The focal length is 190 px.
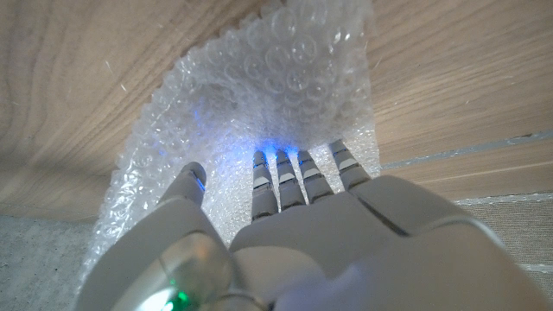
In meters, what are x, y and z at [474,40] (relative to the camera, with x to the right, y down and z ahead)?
(0.095, -0.052, 0.090)

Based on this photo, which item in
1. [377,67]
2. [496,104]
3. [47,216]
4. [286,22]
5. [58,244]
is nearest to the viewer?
[286,22]

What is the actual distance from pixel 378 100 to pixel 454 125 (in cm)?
7.4

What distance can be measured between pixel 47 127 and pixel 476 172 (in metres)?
0.41

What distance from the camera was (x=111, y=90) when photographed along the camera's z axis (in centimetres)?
11.5

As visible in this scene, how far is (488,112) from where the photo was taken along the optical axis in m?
0.13

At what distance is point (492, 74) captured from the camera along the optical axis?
10.6cm

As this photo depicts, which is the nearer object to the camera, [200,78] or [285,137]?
[200,78]

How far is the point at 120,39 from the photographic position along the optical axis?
89 mm

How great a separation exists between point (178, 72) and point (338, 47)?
79 mm

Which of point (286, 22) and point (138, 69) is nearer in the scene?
point (286, 22)

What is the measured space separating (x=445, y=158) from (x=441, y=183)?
7.8 cm

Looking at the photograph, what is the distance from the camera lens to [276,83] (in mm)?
98

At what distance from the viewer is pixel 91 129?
0.481 ft

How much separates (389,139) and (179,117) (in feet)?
0.52

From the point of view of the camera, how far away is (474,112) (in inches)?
5.21

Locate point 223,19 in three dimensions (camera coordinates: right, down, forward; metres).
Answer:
(-0.021, -0.055, 0.081)

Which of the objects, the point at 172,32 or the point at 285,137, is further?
the point at 285,137

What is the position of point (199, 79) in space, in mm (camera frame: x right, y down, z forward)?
(-38, -39, 99)

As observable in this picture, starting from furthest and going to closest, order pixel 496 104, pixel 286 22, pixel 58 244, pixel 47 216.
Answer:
pixel 58 244
pixel 47 216
pixel 496 104
pixel 286 22

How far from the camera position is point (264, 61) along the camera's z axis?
0.297 feet

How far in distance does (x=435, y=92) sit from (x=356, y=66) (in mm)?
62

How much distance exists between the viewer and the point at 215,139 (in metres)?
0.13
